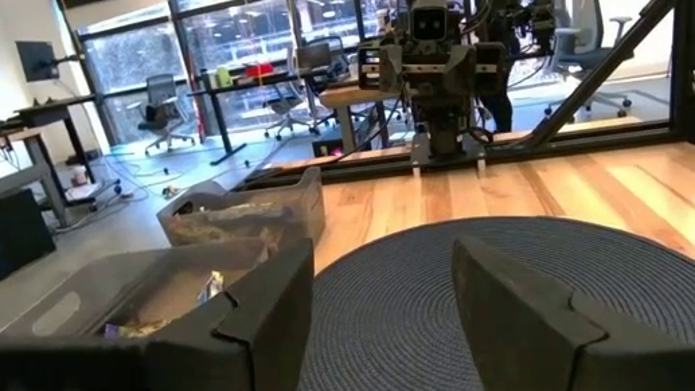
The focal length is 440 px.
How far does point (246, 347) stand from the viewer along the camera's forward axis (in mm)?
59

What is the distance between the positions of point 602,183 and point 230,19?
466.3cm

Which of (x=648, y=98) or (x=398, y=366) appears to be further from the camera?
(x=648, y=98)

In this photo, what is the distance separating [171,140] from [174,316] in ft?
16.537

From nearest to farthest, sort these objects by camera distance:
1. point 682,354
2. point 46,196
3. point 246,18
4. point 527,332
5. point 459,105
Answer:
point 682,354 < point 527,332 < point 459,105 < point 46,196 < point 246,18

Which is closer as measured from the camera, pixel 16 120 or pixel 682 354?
pixel 682 354

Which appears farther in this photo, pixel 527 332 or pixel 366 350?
pixel 366 350

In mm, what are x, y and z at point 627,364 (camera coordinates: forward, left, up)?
(49, -31, -19)

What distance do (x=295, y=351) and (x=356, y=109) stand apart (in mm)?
2299

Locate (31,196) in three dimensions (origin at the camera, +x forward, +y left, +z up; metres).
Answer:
(3.091, 2.272, -0.009)

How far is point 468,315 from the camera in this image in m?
0.095

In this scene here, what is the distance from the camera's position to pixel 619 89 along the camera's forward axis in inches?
148.63

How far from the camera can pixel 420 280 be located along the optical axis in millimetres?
450

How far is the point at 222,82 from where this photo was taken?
4459mm

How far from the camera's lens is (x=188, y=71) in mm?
4814

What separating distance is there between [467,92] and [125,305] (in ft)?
1.541

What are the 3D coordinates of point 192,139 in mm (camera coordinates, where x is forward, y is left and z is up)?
(4946, 1769, 647)

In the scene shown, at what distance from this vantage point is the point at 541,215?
0.536 metres

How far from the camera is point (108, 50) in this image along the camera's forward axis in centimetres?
488.4

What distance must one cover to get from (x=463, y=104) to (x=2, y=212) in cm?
335.5

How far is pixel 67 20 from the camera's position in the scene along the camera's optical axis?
4845 mm

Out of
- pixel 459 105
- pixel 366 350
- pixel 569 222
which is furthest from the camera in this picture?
pixel 459 105

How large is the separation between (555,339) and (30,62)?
15.199ft
